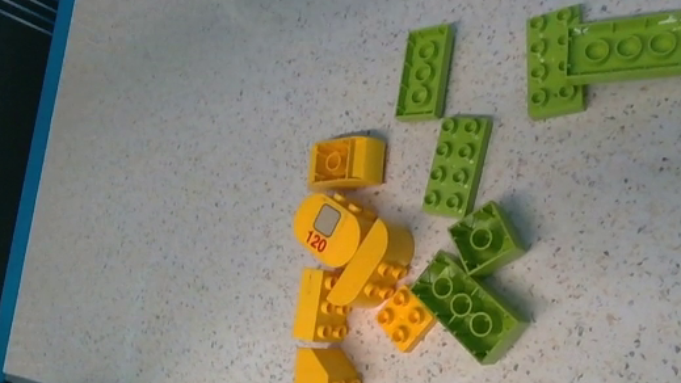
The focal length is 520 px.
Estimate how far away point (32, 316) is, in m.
0.622
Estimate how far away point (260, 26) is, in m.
0.471
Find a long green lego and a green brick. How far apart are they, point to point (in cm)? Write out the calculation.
Long green lego: pixel (427, 68), depth ~ 34.8 cm
Green brick: pixel (465, 134), depth ~ 32.1 cm
Offset in the image plane ~ 5.5 cm
Depth offset = 34.8 - 32.1 = 2.7 cm
Distance = sqrt(offset in the image plane**2 + depth offset**2) = sqrt(5.5**2 + 2.7**2) = 6.1 cm
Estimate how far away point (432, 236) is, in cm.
33.3
